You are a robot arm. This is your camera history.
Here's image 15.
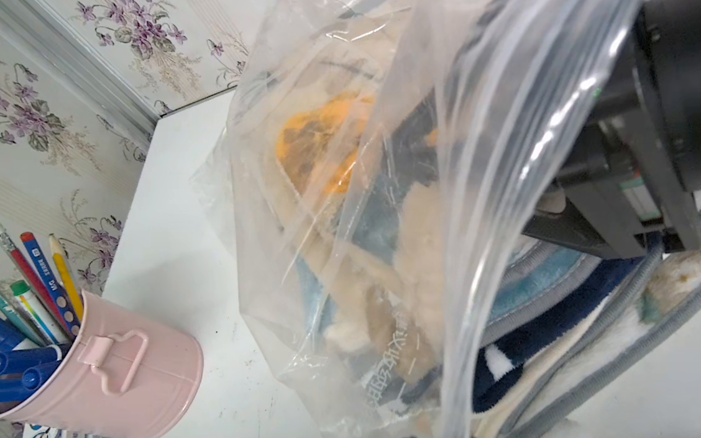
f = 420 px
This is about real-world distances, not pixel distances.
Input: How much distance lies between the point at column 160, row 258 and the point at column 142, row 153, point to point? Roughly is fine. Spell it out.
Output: Twenty-eight centimetres
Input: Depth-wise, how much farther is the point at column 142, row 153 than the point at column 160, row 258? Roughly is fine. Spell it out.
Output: Twenty-two centimetres
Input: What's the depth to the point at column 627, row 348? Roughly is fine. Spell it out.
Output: Twenty-five centimetres
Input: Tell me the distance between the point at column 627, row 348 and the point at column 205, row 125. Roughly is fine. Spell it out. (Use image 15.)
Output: Fifty-eight centimetres
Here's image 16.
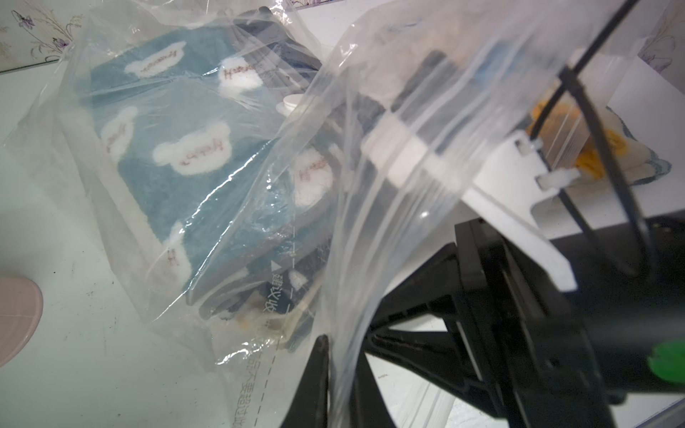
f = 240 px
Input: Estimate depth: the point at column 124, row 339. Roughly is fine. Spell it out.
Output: Twenty-five centimetres
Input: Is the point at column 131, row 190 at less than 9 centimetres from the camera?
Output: No
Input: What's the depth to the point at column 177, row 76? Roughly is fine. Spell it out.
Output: Twenty-one centimetres
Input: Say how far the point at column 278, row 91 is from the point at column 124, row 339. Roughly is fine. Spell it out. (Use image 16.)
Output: Twenty-eight centimetres
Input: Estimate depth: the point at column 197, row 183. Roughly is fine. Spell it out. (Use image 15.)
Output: Fifty-seven centimetres
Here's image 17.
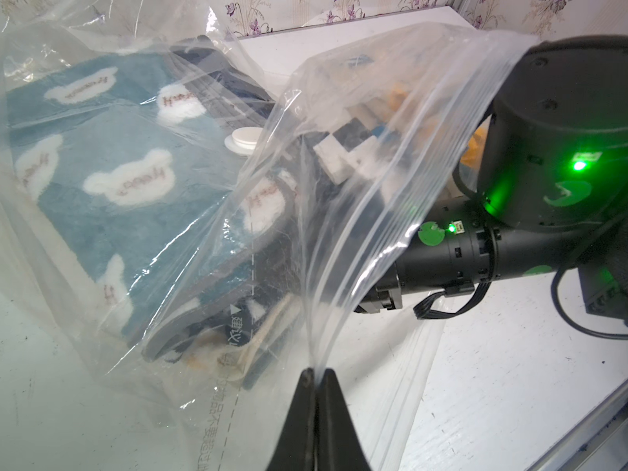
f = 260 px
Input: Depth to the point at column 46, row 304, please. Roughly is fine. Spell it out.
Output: Twenty-seven centimetres
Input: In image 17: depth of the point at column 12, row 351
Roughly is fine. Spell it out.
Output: Twenty-five centimetres
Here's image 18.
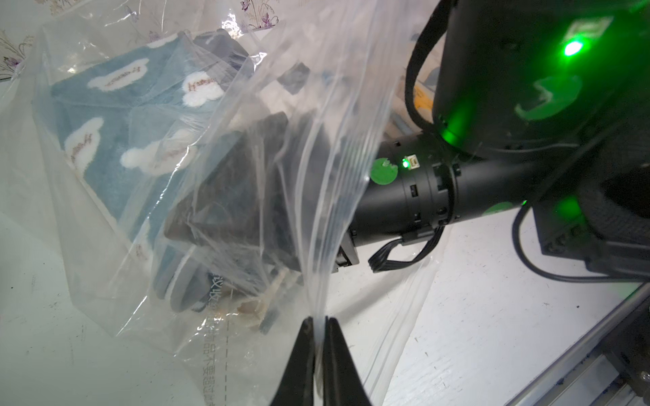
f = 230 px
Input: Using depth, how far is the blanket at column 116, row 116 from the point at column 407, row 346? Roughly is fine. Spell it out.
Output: Thirty-eight centimetres
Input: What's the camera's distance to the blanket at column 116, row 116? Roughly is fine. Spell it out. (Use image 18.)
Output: Twenty-two centimetres
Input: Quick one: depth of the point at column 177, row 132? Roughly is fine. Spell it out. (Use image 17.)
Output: Twenty-one centimetres
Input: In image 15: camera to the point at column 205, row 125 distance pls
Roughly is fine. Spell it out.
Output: Sixty-four centimetres
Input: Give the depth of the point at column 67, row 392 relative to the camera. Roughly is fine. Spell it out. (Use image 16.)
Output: Twenty-three centimetres
